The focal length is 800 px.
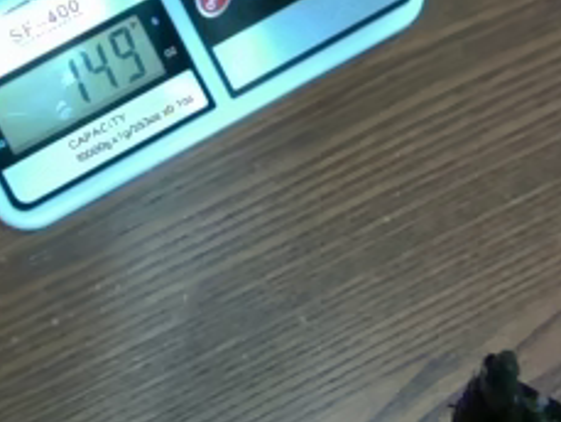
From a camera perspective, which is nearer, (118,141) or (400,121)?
(118,141)

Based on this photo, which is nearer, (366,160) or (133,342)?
(133,342)

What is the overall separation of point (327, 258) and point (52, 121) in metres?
0.10

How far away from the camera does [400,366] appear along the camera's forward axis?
275 mm

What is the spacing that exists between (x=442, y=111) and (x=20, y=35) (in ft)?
0.46

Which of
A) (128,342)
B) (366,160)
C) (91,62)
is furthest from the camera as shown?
(366,160)

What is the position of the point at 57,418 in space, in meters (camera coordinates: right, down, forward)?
(-0.069, 0.064, 0.244)

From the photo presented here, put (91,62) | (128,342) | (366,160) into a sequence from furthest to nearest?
(366,160), (128,342), (91,62)

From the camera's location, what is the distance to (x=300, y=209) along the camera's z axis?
0.27 metres

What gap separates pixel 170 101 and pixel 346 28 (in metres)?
0.06

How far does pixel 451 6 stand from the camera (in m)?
0.28

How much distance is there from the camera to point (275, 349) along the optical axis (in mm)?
263

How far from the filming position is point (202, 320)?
25.7 cm

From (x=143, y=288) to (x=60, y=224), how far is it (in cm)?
3.3

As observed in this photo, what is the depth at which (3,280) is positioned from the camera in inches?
9.39

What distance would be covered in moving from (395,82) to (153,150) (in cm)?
8.7

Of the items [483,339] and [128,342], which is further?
[483,339]

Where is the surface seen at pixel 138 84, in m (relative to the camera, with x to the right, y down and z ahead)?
(-0.042, -0.037, 0.233)

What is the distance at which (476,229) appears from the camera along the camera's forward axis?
28.2 cm

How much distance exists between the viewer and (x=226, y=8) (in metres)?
0.24

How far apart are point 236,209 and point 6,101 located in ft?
0.27

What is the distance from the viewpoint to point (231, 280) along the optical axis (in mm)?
259

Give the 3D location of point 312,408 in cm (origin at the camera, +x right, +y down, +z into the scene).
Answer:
(0.8, 6.2, 26.7)
